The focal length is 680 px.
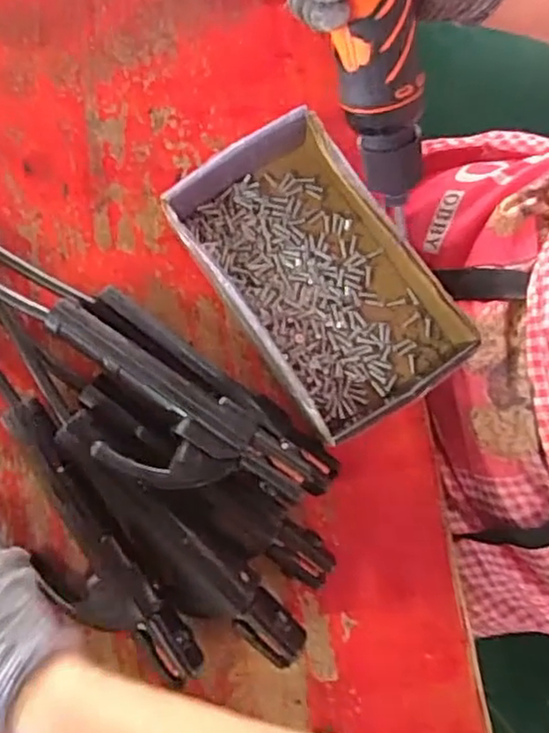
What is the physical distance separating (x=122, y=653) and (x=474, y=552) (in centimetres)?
28.5

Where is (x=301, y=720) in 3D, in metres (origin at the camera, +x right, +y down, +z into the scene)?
(0.016, 0.224, 0.463)

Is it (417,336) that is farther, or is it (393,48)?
(417,336)

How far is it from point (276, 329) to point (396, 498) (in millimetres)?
141

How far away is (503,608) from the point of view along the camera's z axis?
0.577 metres

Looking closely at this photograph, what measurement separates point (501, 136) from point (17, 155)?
0.404m

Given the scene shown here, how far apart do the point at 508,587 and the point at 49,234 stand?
45.1 cm

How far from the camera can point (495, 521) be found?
506 millimetres

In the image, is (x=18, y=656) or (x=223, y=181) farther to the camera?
(x=223, y=181)

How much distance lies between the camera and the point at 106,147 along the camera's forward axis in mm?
492

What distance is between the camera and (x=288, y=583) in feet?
1.540

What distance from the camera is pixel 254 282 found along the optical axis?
474 mm

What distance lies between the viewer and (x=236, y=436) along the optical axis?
1.377 feet

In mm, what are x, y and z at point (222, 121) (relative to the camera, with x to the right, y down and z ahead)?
(-40, -186, 494)

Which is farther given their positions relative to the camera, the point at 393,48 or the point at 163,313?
the point at 163,313

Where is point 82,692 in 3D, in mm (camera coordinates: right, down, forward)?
(-86, 143, 312)

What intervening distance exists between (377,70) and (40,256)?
28.9 cm

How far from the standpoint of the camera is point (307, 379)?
47.2 cm

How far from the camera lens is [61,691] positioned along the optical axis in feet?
1.016

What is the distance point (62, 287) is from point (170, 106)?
0.162m

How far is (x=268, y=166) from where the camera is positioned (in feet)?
1.604
